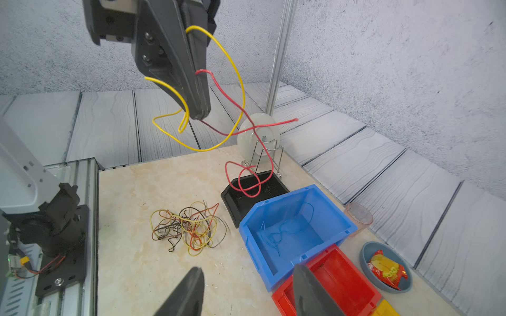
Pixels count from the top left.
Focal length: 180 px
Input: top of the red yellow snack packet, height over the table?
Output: Its top is 4.8 centimetres up.
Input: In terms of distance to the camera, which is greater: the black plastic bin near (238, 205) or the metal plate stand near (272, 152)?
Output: The metal plate stand is farther.
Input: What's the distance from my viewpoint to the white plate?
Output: That's 59.4 centimetres.
